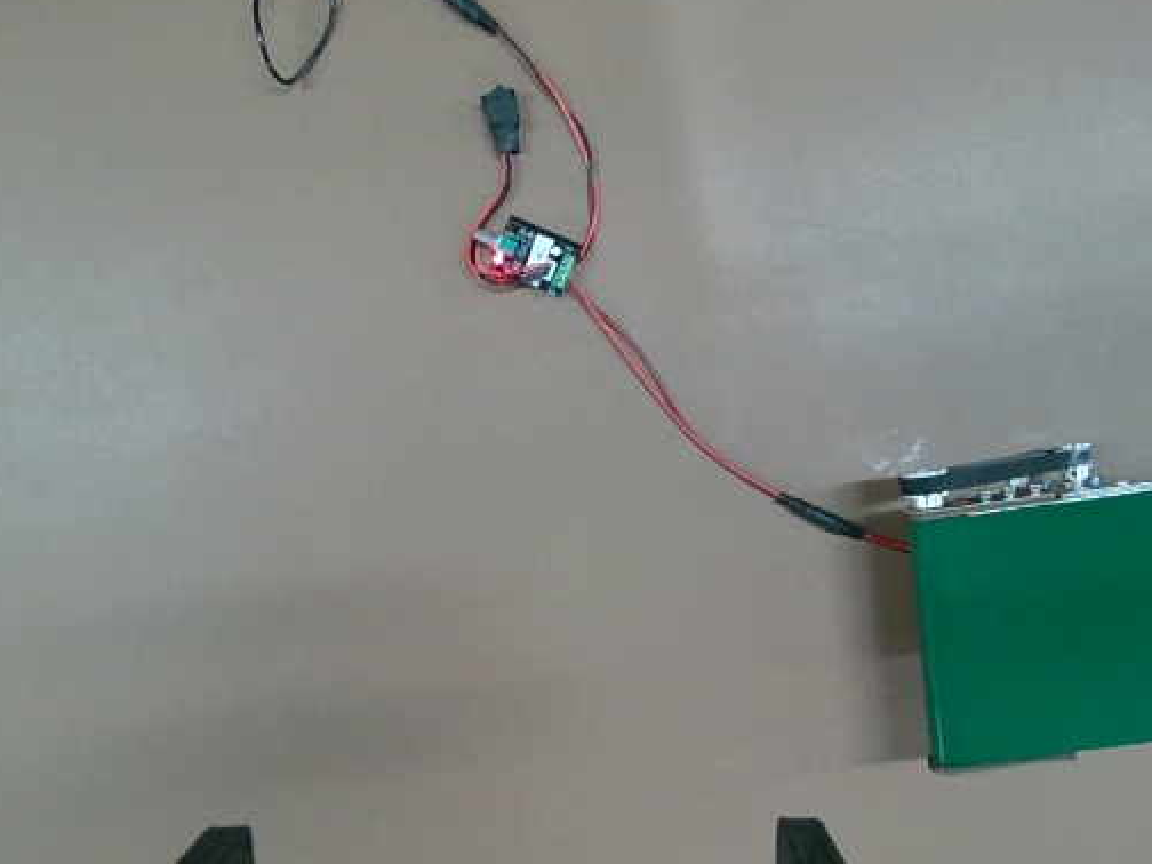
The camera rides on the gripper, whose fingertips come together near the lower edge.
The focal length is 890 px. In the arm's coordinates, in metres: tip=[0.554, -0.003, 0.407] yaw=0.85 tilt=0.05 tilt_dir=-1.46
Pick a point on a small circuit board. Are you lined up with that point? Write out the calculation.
Small circuit board: pixel (540, 257)
Spot straight below the gripper: (583, 523)
Gap right in the image ~ -0.024 m
Gap up in the image ~ 0.167 m
Image right, in the arm's axes = (cos(yaw), sin(yaw)) = (cos(0.85), sin(0.85)) = (0.660, 0.751)
Image up, in the arm's axes = (-sin(yaw), cos(yaw)) = (-0.751, 0.660)
Move = gap right * image right + gap up * image up = -0.024 * (0.660, 0.751) + 0.167 * (-0.751, 0.660) = (-0.141, 0.092) m
New position = tip + move = (0.554, -0.003) + (-0.141, 0.092) = (0.413, 0.089) m
Distance to move = sqrt((-0.141)**2 + 0.092**2) = 0.168 m
Lined up (within 0.02 m)? 0.168 >= 0.02, so no
